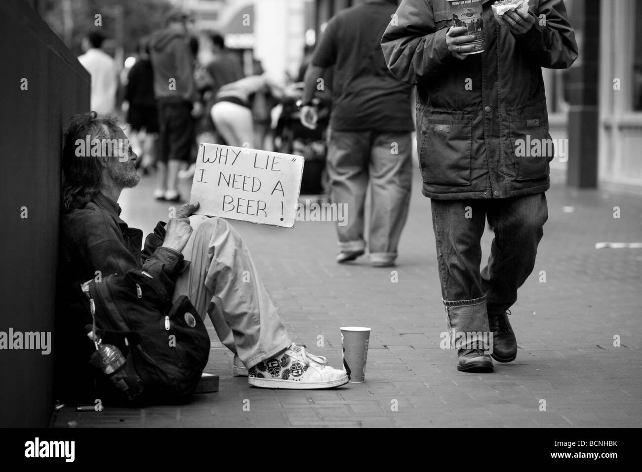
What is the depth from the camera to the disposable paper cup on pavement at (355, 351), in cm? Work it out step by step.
Edges: (355, 326), (355, 382)
Physical span across the view ≈ 24.3 cm
Apparent span = 382 - 326 = 56 px
Focal length ≈ 1070 px
Depth = focal length × physical span / apparent span = 1070 × 24.3 / 56 = 464.3 cm
